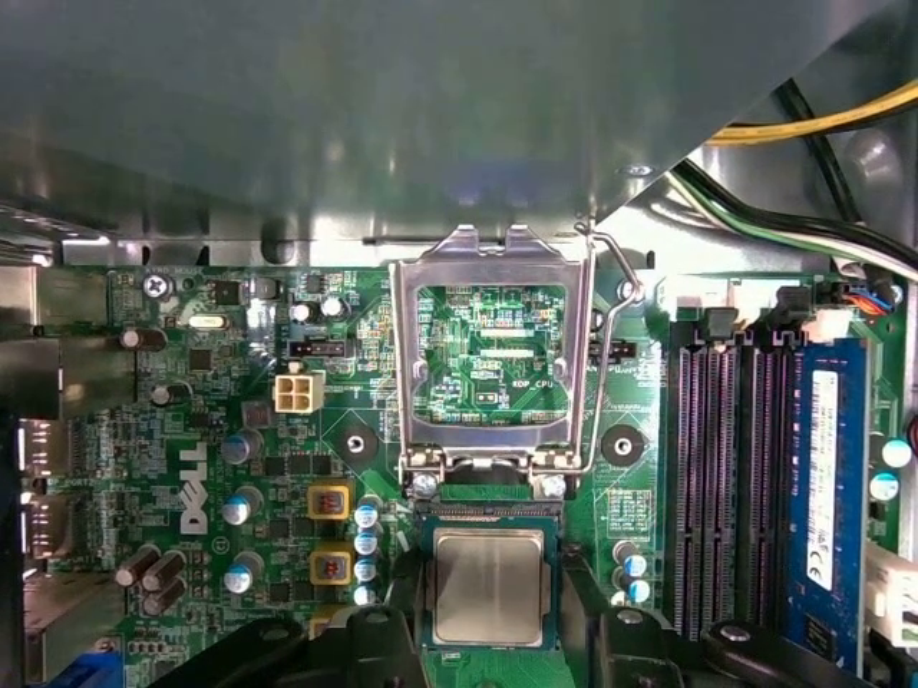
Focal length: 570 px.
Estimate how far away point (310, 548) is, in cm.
16.0
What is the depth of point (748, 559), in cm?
15.5
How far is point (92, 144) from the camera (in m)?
0.081
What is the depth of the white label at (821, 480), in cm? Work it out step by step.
Real size ≈ 5.3 cm
Edge pixels: (819, 585), (825, 371)
Apparent size = √((825 − 819)² + (585 − 371)²) = 214 px
Depth = focal length × real size / apparent size = 570 × 5.3 / 214 = 14.1 cm
